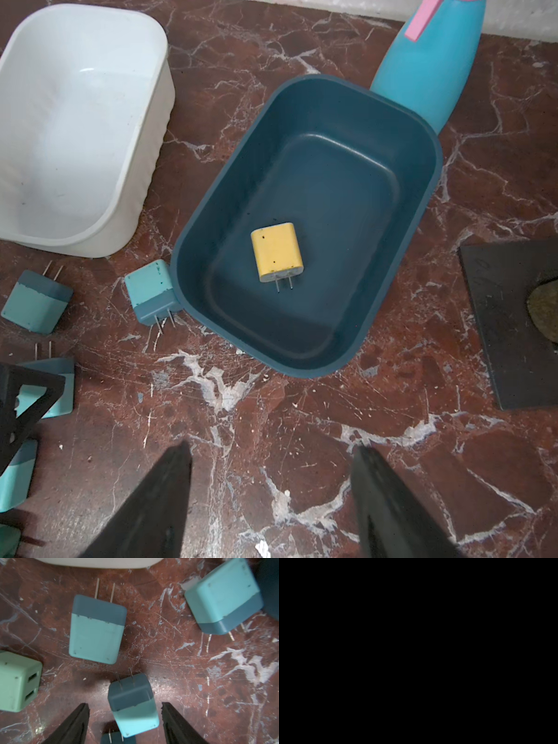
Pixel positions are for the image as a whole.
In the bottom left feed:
> What's the forward offset of the light blue plug seen at [96, 635] from the fingertips along the tool axis, in mm?
16
> Is moving up or moving down in the wrist cam view what aims the gripper at the light blue plug seen at [96, 635]?
up
> How much left-right adjustment before the fingers are lined up with the light blue plug seen at [96, 635], in mm? Positive means right.
-22
